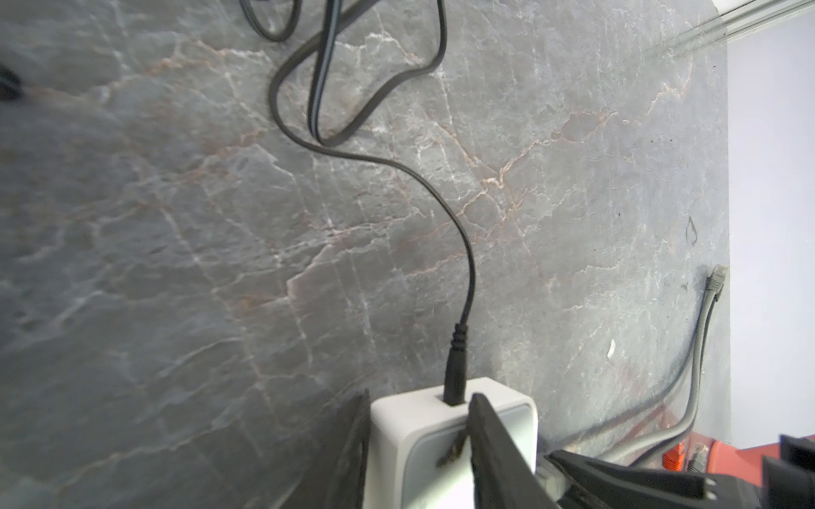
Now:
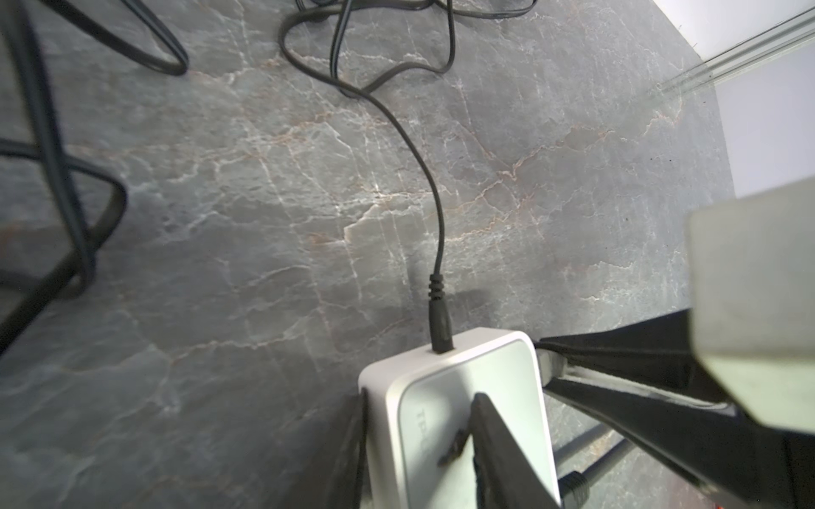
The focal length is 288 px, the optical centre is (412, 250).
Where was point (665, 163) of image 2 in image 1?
[665, 144]
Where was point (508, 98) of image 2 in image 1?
[500, 84]
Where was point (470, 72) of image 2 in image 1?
[454, 53]
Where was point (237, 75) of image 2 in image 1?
[114, 89]
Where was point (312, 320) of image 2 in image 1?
[249, 400]
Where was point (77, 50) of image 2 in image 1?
out of view
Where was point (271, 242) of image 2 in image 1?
[187, 316]
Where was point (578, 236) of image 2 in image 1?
[567, 242]
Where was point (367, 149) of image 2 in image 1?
[316, 175]
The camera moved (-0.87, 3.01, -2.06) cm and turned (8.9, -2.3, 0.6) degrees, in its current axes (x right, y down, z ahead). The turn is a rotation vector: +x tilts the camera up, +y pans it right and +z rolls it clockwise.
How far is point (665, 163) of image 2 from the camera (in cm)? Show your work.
Same point in image 1: (665, 144)
Lens distortion: small
Corrected for the turn = (665, 144) rotated by (-8.9, 2.3, -0.6) degrees = (673, 187)
Parallax in y = 187 - 163 = 24 px
Pixels from centre = 187 - 250 = -63 px
Depth = (focal length * move down - pixels from centre * move ahead) / parallax = (288 * 3.01 - (-63) * (-2.06)) / 24 = (866.88 - 129.78) / 24 = 737.1 / 24 = 30.7 cm
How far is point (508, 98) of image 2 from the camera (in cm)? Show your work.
Same point in image 1: (500, 84)
Lens distortion: small, but non-square pixels can throw off triangulation
Depth ≈ 17.0 cm
